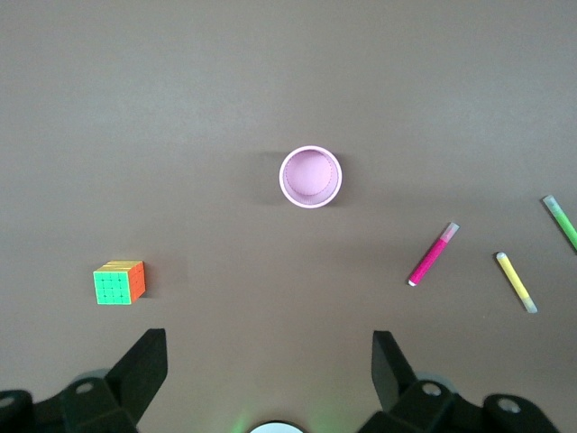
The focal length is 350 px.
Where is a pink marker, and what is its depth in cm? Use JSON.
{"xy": [442, 243], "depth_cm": 61.3}
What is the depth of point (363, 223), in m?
0.616
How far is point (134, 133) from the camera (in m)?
0.595
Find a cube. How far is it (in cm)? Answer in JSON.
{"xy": [119, 281], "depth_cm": 58.9}
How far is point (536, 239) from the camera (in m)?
0.614
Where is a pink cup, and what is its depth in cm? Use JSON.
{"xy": [311, 175], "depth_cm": 59.7}
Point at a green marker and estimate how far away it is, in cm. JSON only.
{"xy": [550, 200], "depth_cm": 59.4}
